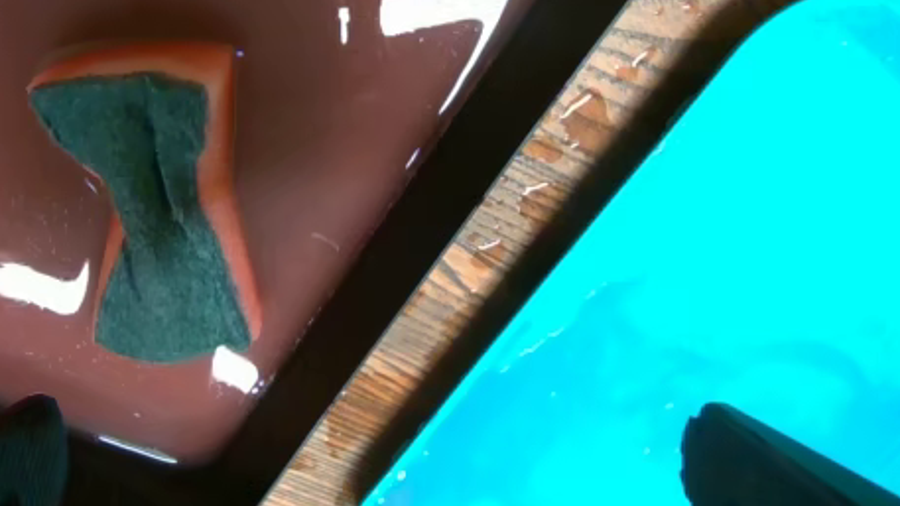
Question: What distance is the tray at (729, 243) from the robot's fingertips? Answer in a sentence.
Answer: Measured at the fingertips, my distance to the tray at (729, 243) is 0.205 m.

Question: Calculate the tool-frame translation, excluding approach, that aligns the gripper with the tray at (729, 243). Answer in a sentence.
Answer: The gripper should go 0.137 m to the right and 0.050 m down.

